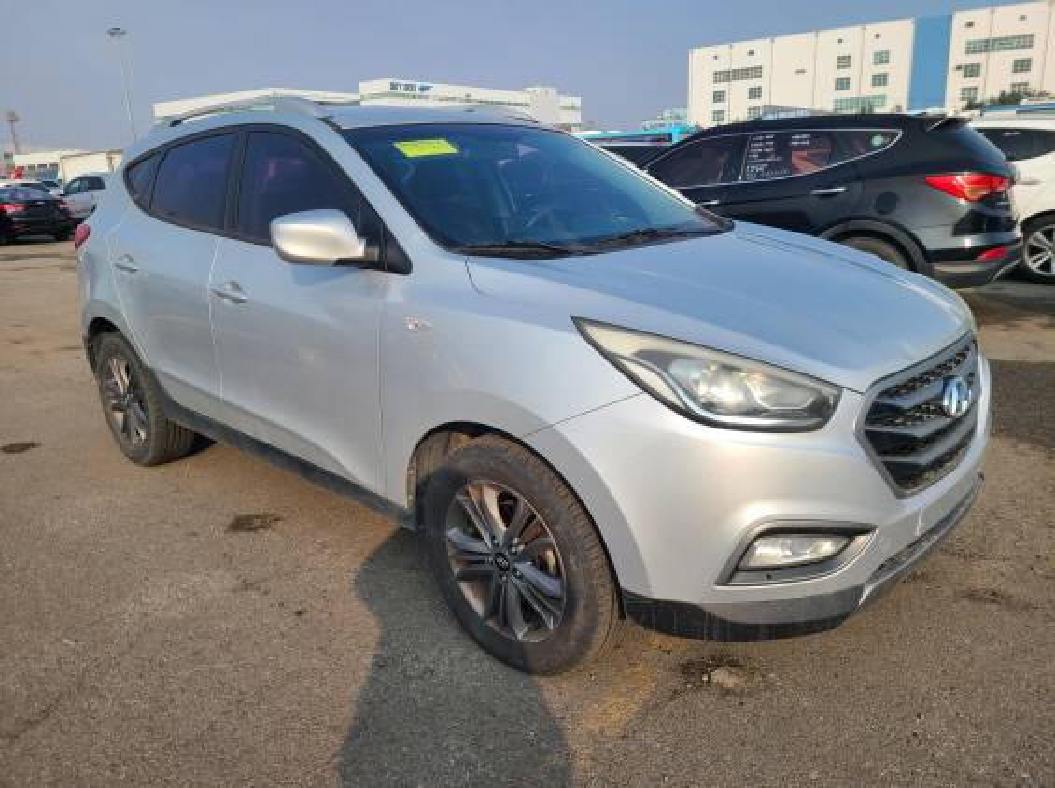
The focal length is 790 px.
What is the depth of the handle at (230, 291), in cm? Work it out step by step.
Opposite edges: (212, 287), (248, 300)
Physical size ~ 13.7 cm
Apparent size = sqrt((248 - 212)**2 + (300 - 287)**2) = 38 px
Depth = focal length * physical size / apparent size = 790 * 13.7 / 38 = 284.8 cm
